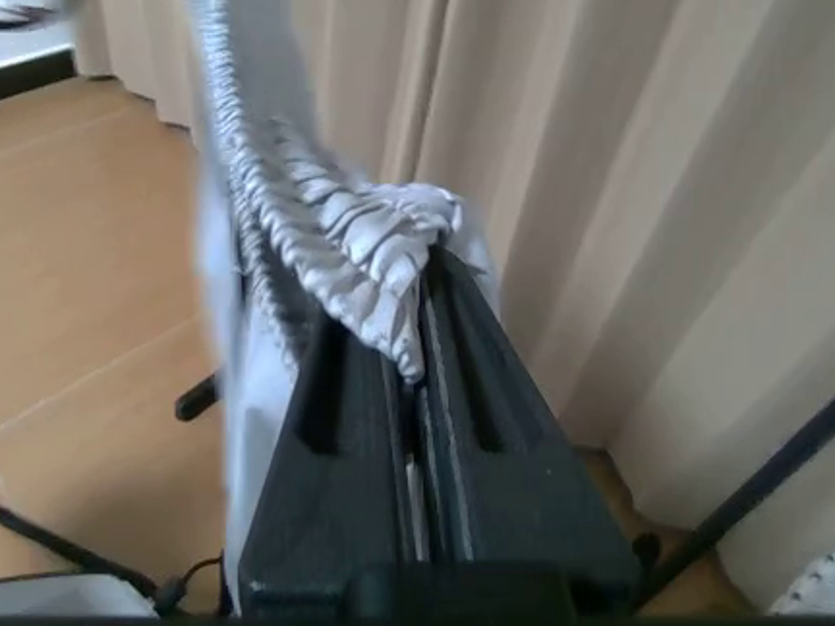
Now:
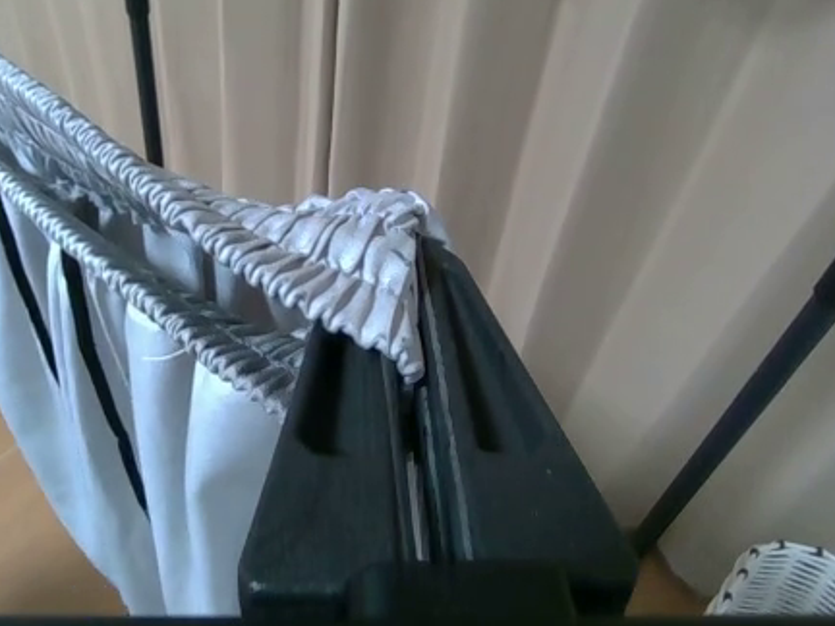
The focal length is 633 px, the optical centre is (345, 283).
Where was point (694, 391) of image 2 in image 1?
[781, 393]
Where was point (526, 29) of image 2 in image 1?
[652, 2]
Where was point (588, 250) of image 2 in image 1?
[687, 237]
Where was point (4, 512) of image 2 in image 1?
[89, 427]
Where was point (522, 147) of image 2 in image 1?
[630, 125]
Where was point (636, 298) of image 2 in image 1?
[731, 291]
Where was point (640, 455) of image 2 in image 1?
[712, 452]
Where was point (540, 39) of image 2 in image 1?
[665, 14]
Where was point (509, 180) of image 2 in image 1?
[611, 158]
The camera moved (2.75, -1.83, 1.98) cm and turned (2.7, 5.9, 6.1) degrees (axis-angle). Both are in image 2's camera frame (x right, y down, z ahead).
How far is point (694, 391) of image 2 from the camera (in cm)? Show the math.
Match in image 1: (781, 393)
Lens distortion: small
Corrected for the turn = (781, 393) rotated by (-2.7, -5.9, -6.1) degrees = (704, 375)
Disparity in y = 375 - 391 = -16 px
Pixels from centre = 375 - 283 = 92 px
Depth = (focal length * move down - pixels from centre * move ahead) / disparity = (633 * (-1.83) - 92 * 1.98) / (-16) = (-1158.39 - 182.16) / (-16) = -1340.55 / (-16) = 83.8 cm
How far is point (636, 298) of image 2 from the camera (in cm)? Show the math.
Match in image 1: (731, 291)
Lens distortion: small
Corrected for the turn = (731, 291) rotated by (-2.7, -5.9, -6.1) degrees = (647, 284)
Disparity in y = 284 - 298 = -14 px
Pixels from centre = 284 - 283 = 1 px
Depth = (focal length * move down - pixels from centre * move ahead) / disparity = (633 * (-1.83) - 1 * 1.98) / (-14) = (-1158.39 - 1.98) / (-14) = -1160.37 / (-14) = 82.9 cm
